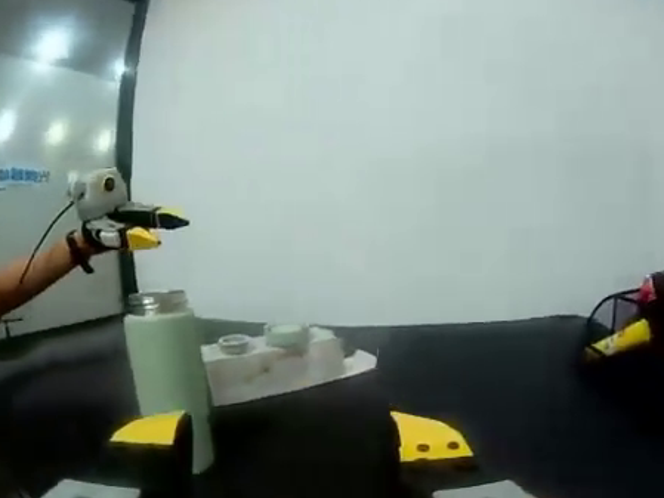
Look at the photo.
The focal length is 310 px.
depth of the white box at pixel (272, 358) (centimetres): 37
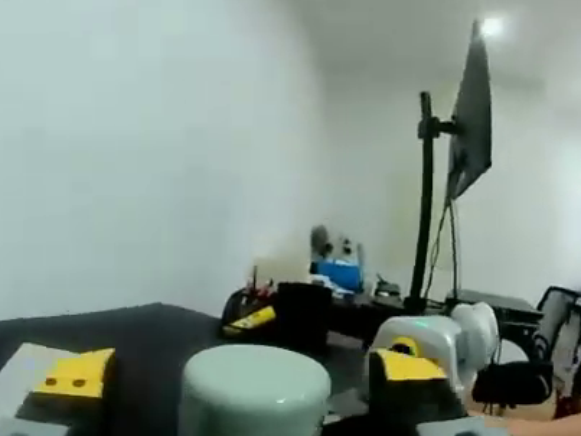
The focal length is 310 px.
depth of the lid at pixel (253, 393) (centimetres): 9
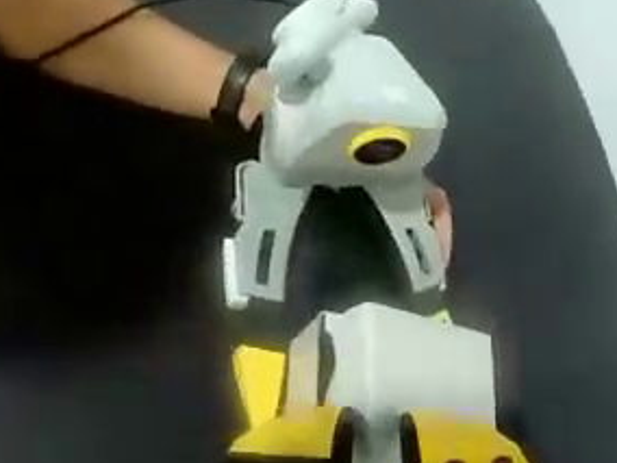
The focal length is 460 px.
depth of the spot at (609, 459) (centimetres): 33
